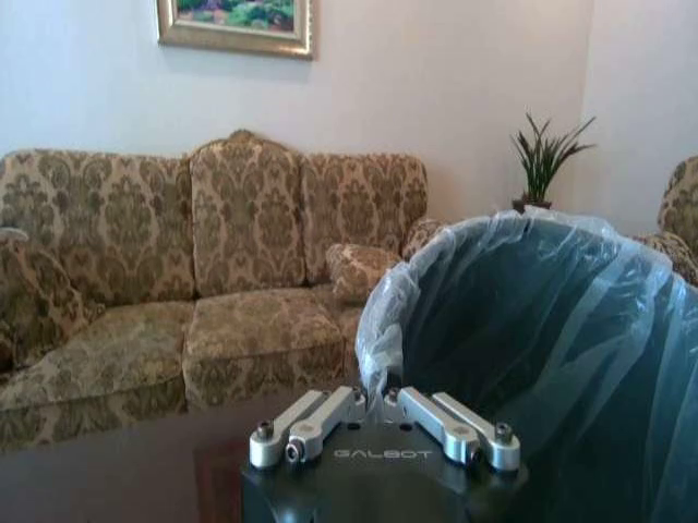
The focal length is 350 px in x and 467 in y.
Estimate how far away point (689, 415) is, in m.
0.233
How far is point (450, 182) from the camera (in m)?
2.484
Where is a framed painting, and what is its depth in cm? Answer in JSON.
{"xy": [253, 26], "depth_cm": 193.1}
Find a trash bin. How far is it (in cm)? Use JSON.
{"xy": [556, 326], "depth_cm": 27.3}
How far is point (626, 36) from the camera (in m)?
2.502
